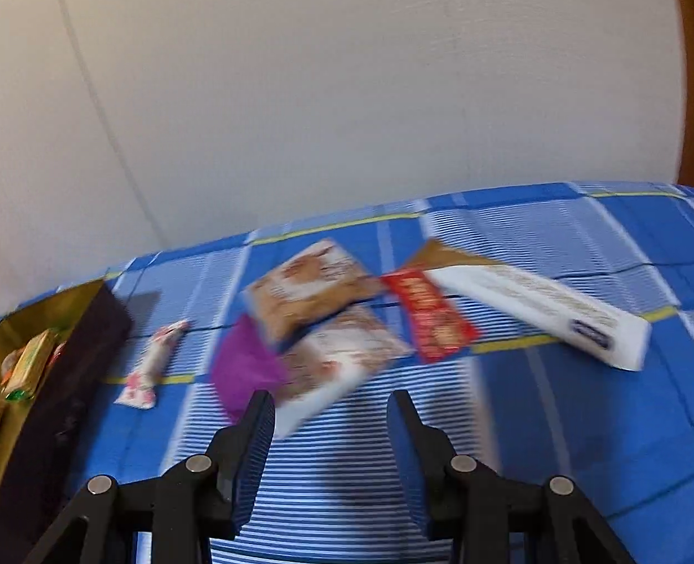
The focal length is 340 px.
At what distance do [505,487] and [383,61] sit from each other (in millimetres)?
340

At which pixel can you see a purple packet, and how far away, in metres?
(245, 370), 0.150 metres

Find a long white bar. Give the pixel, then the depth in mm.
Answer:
(542, 308), 174 mm

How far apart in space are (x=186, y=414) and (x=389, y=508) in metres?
0.14

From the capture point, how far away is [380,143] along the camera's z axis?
1.092 feet

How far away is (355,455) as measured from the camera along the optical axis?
0.14 metres

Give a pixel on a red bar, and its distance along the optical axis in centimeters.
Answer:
(428, 317), 18.8 centimeters

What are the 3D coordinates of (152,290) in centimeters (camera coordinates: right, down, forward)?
(-20.1, 0.5, 31.1)

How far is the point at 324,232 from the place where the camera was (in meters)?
0.31

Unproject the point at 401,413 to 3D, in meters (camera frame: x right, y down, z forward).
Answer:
(0.017, 0.041, 0.099)

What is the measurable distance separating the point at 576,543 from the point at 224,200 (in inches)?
16.01

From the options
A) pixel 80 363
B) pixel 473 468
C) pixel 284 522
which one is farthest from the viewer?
pixel 80 363

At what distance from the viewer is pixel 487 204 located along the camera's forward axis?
0.29 meters

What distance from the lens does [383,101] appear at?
0.30 m

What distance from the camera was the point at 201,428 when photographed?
0.564 feet

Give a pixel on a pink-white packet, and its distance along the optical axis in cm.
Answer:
(151, 364), 20.8 cm

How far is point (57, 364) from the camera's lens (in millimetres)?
172

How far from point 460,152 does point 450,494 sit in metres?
0.34

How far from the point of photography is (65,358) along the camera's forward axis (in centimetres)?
18.1

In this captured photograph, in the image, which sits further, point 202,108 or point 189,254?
point 189,254

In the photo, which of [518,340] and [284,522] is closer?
[284,522]
